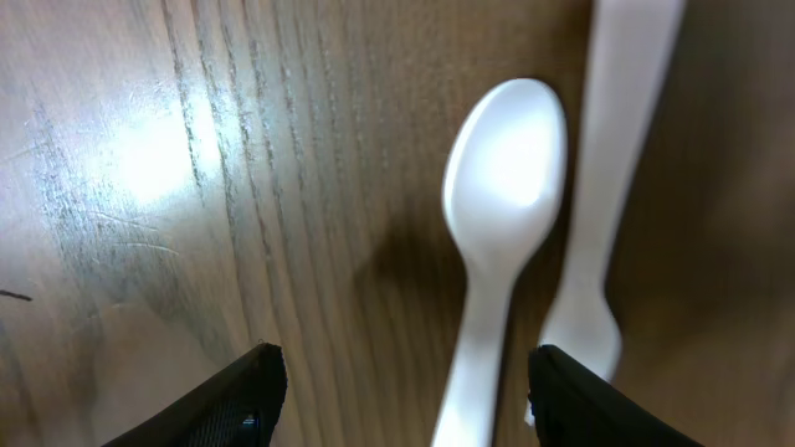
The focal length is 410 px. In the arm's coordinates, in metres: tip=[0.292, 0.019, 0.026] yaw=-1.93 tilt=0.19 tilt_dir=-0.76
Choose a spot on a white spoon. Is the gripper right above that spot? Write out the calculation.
White spoon: at (636, 24)
Going straight down, the gripper lands at: (389, 294)
Offset right in the image ~ 0.067 m
Offset up in the image ~ 0.082 m
Image right, in the arm's axes = (cos(yaw), sin(yaw)) = (cos(-1.93), sin(-1.93)) = (-0.352, -0.936)
Image up, in the arm's axes = (-sin(yaw), cos(yaw)) = (0.936, -0.352)
Move = offset right * image right + offset up * image up = 0.067 * (-0.352, -0.936) + 0.082 * (0.936, -0.352) = (0.053, -0.092) m
Goal = tip + move = (0.292, 0.019) + (0.053, -0.092) = (0.345, -0.073) m
Length of the move = sqrt(0.053**2 + (-0.092)**2) = 0.106 m
Lined up (within 0.02 m)? 0.106 >= 0.02, so no
